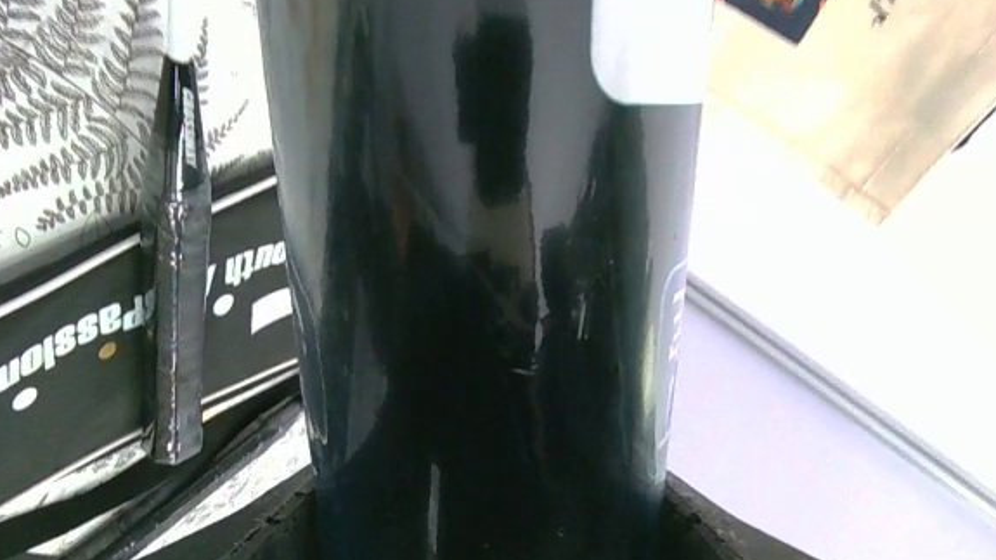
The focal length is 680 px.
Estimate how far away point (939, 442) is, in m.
0.918
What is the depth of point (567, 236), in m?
0.082
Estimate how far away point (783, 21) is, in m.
0.376
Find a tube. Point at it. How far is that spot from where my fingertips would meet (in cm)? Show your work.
Where the fingertips would meet: at (487, 470), depth: about 14.9 cm
Tube: at (484, 149), depth: about 7.6 cm
Ahead = object depth - fingertip depth = 7.6 - 14.9 = -7.3 cm
Right of the fingertips: about 0.1 cm
Down from the fingertips: about -4.6 cm
Distance = sqrt(ahead^2 + right^2 + down^2) = sqrt((-7.3)^2 + 0.1^2 + (-4.6)^2) = 8.6 cm
